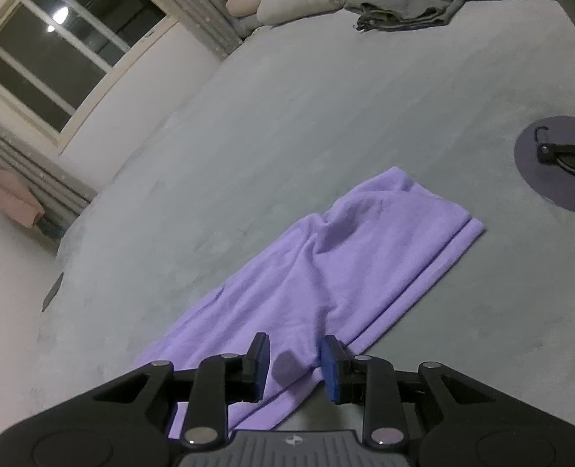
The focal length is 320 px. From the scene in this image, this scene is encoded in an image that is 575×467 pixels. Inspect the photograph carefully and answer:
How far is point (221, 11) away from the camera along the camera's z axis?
1.907 metres

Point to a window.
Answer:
(66,58)

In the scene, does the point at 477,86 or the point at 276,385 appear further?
the point at 477,86

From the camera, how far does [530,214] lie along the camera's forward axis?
13.2 centimetres

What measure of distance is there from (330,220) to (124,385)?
0.500 ft

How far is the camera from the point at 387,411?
6.1 centimetres

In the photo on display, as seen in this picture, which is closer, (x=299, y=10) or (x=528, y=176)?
(x=528, y=176)

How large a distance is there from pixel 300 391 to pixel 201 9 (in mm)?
2533

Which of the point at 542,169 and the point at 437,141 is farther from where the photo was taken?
the point at 437,141

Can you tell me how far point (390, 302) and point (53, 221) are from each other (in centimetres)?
264.1

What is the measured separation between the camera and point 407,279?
153 millimetres

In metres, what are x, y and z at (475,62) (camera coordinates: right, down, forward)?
(0.176, -0.170, 0.231)

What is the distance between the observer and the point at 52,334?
0.629 metres

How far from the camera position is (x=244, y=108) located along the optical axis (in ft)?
1.752

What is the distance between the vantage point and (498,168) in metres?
0.160

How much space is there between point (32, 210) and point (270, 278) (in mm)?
2353

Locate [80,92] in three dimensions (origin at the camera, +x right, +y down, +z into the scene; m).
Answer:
(-1.667, -1.202, 1.982)

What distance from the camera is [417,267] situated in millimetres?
153
